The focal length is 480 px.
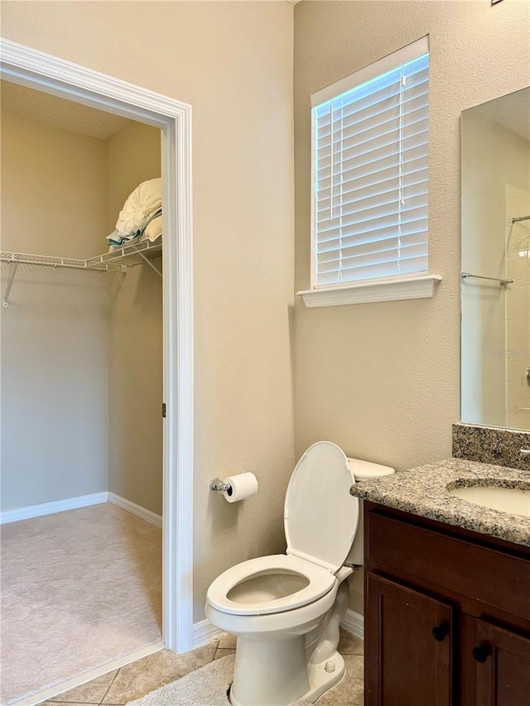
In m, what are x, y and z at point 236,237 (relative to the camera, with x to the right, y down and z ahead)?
(-0.13, -0.51, 2.11)

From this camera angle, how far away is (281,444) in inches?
90.8

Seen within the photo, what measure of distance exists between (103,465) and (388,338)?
2.75 meters

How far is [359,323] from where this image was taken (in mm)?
2043

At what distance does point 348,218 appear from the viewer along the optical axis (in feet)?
6.92

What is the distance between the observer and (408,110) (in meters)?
1.87

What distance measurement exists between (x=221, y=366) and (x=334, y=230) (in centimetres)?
80

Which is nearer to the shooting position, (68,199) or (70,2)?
(70,2)

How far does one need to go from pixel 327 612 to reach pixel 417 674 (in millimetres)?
491

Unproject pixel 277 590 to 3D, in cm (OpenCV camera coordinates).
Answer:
(5, 92, 186)

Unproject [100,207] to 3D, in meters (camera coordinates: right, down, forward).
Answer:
(-1.30, -1.15, 3.79)

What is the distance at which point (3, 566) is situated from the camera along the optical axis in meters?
2.68

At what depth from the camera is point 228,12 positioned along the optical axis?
206cm

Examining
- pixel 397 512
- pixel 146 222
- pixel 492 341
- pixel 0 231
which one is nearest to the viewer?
pixel 397 512

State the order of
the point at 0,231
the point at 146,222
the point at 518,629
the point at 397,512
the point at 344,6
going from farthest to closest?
the point at 0,231, the point at 146,222, the point at 344,6, the point at 397,512, the point at 518,629

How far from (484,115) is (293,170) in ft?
3.07

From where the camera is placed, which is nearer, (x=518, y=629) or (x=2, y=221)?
(x=518, y=629)

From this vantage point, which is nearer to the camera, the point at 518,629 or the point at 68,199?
the point at 518,629

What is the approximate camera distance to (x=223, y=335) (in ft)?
6.78

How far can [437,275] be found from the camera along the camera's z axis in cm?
175

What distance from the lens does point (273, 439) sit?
2271 mm

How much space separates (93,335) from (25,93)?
166 cm

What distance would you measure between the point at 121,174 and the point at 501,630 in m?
3.58
